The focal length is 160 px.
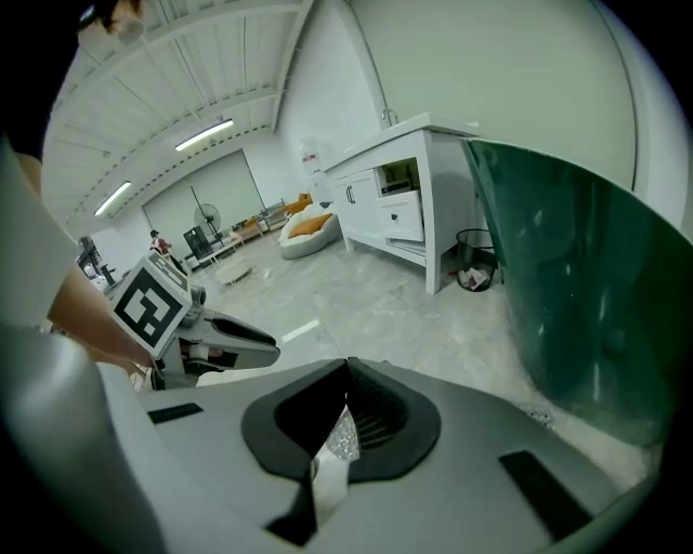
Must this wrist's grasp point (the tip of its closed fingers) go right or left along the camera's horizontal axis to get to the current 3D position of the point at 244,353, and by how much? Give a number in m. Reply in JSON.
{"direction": "left", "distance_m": 0.108}

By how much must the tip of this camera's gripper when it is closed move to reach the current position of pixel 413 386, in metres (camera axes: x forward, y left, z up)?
(-0.038, -0.039, 0.001)

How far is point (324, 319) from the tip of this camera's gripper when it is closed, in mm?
793

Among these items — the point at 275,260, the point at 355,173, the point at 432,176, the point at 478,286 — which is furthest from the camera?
the point at 275,260

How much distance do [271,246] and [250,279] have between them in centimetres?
126.5

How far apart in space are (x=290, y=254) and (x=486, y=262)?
1.75 metres

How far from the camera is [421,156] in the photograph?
482 millimetres

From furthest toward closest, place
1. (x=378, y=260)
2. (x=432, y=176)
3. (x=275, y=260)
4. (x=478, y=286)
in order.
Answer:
1. (x=275, y=260)
2. (x=378, y=260)
3. (x=478, y=286)
4. (x=432, y=176)

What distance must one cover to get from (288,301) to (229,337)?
1005mm

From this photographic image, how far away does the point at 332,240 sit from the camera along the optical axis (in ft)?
6.44

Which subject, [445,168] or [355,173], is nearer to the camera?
[445,168]

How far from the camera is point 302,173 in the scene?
303.9 cm

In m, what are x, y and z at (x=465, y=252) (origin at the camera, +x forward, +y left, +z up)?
(0.674, -0.552, 0.128)

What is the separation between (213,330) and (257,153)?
516.0cm

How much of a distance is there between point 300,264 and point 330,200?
978mm

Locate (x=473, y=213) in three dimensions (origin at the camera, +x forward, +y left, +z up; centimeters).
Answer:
(76.0, -71.2, 37.5)

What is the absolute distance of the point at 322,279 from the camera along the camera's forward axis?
124.0cm

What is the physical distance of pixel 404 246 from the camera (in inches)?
33.90

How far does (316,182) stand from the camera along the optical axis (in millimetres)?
1995

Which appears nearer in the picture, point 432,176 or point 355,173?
point 432,176

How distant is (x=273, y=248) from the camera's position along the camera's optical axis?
8.357ft

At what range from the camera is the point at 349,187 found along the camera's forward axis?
100.8 cm

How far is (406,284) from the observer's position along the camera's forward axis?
934 mm

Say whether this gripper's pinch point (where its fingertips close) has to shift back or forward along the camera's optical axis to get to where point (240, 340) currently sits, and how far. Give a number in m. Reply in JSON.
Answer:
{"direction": "forward", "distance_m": 0.058}

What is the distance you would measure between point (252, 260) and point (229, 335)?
102.14 inches

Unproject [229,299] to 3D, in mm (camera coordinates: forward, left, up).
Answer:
(1432, 1193, -196)
